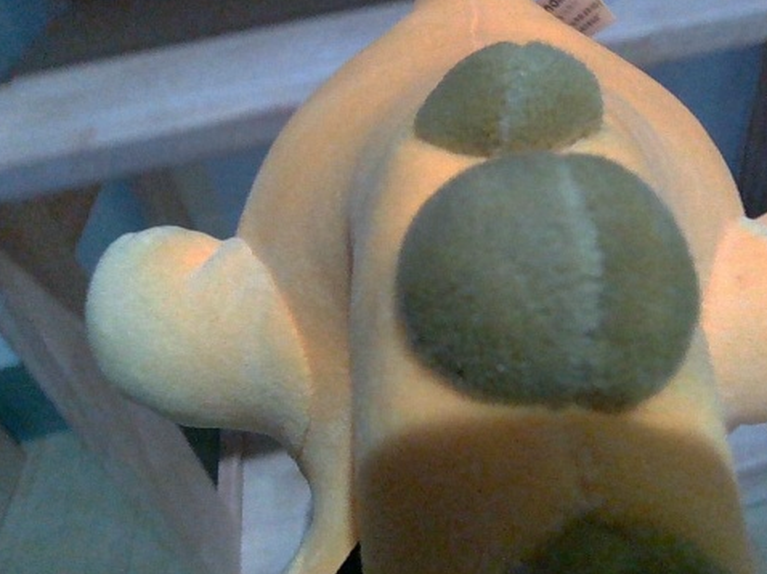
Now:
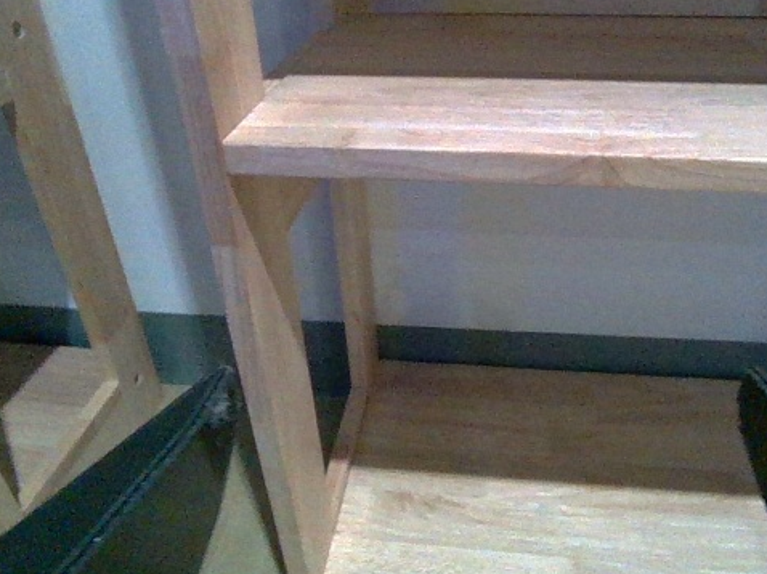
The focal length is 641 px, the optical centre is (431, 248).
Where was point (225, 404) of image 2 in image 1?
on the gripper
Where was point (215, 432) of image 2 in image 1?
on the gripper
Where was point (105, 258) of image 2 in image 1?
out of view
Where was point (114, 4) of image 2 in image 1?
out of view
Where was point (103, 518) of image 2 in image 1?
on the gripper
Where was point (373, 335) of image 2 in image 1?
hidden
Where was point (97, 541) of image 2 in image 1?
on the gripper
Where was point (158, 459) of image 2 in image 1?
on the gripper
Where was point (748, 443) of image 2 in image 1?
on the gripper
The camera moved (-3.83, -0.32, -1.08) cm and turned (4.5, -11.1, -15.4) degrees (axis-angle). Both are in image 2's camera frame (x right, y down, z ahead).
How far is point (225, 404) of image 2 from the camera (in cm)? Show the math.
In image 1: it moves with the camera, so can't triangulate
Estimated depth ≈ 9.4 cm
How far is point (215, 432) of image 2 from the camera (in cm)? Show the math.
In image 1: it moves with the camera, so can't triangulate
Estimated depth ≈ 9.1 cm
